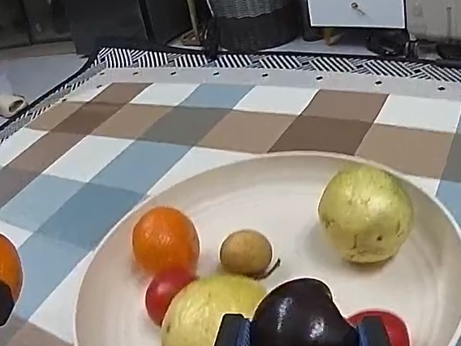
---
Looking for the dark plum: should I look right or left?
right
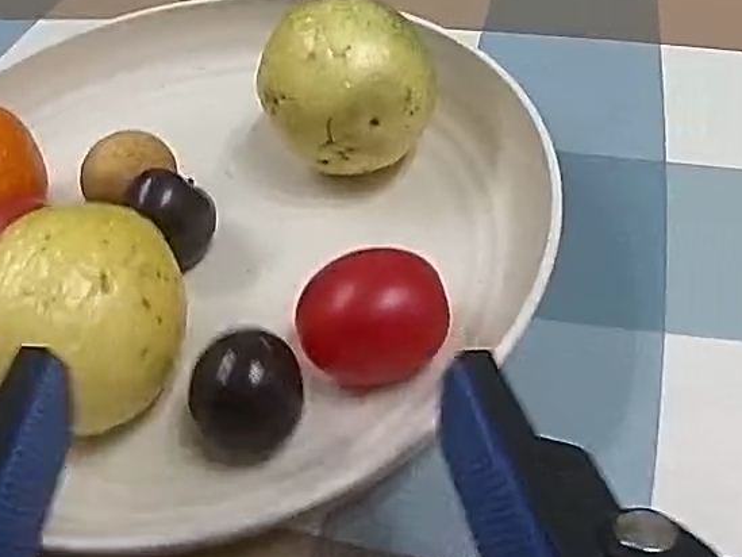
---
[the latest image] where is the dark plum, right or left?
left
